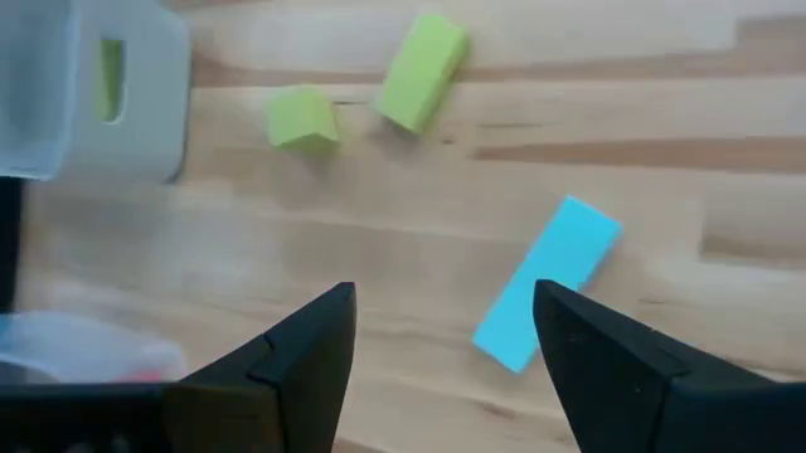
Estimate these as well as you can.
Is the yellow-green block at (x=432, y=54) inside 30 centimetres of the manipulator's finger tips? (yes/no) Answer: yes
